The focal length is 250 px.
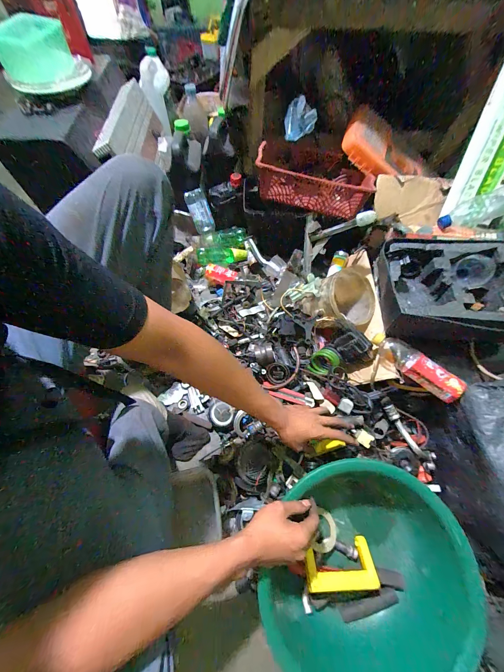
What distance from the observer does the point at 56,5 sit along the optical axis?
0.684 metres

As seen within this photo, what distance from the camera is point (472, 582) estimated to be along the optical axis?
454mm

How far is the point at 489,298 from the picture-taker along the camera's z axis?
565mm

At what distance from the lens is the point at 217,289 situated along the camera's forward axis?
865 mm

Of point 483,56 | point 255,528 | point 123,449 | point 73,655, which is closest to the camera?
point 73,655

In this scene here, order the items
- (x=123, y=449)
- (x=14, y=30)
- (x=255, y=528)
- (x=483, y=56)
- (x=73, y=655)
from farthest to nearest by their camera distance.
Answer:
(x=483, y=56), (x=14, y=30), (x=123, y=449), (x=255, y=528), (x=73, y=655)

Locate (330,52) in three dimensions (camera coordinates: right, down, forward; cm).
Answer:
(20.8, -75.4, 65.2)

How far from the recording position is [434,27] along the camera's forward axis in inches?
23.61

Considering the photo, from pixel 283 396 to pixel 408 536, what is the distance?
1.203 feet

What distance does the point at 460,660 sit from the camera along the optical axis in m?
0.407

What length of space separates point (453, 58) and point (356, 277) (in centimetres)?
62.4

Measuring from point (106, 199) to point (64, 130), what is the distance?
441 mm

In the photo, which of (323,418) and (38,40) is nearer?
(323,418)

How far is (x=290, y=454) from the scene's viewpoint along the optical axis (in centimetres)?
58.7

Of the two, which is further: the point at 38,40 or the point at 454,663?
the point at 38,40

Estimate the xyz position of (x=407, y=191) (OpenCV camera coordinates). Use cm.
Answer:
(43.8, -40.8, 70.0)

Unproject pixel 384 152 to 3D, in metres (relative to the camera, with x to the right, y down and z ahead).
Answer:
(0.428, -0.596, 0.802)

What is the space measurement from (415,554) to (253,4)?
1.201 meters

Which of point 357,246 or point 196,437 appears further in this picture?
point 357,246

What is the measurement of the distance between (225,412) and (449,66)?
1.097 meters

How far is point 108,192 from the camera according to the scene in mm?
426

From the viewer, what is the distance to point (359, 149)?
2.360 ft

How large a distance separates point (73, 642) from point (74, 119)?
1.015 m
